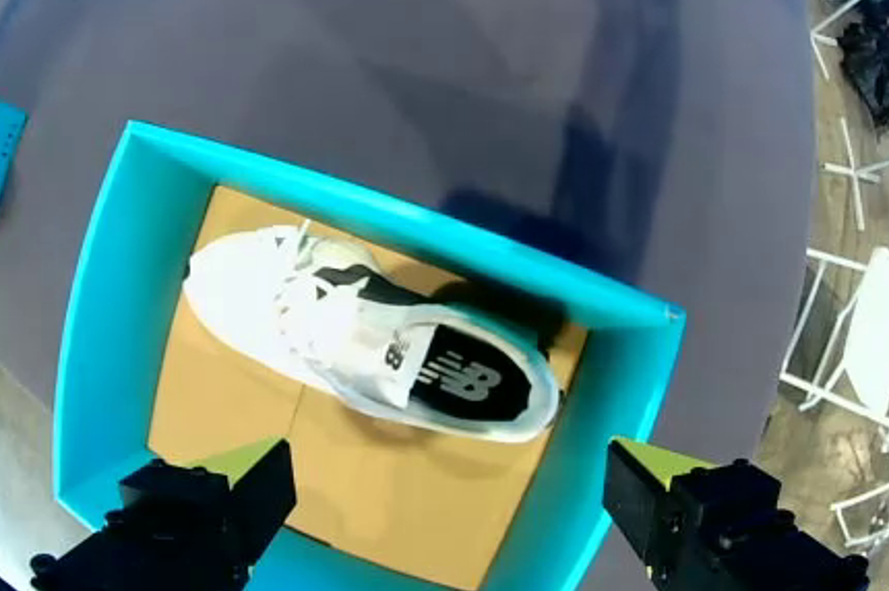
How wide do my fingers need to spread to hold the shoe located at (304,304) (centimeters)? Roughly is fine.
Answer: 8 centimeters
What distance separates the black insole located at (470,381) from the shoe located at (304,304) (centimeters)? Roughly is fine.
Answer: 13 centimeters
